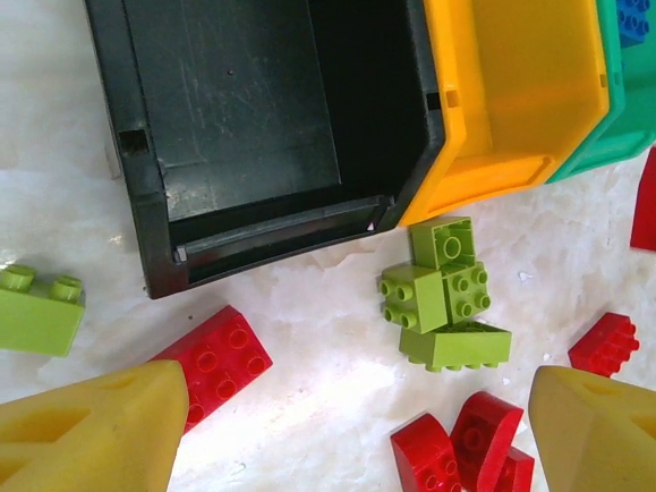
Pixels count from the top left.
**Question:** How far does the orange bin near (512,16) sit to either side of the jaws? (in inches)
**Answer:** Right by 3.7 inches

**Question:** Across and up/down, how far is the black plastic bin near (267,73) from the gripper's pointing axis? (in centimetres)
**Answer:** Left by 4.6 centimetres, up by 4.2 centimetres

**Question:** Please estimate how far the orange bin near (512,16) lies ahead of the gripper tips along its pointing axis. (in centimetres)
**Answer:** 23.1 centimetres

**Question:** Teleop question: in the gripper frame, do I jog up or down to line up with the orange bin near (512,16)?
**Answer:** Up

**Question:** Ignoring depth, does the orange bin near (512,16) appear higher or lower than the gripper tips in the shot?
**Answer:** Higher

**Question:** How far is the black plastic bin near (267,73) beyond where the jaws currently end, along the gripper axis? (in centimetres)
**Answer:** 16.4 centimetres

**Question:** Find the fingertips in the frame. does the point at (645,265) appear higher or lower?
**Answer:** Higher

